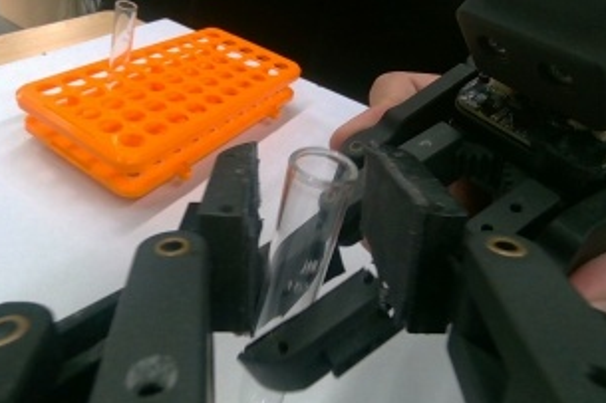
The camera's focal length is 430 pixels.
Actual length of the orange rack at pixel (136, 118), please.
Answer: 23.7 cm, roughly.
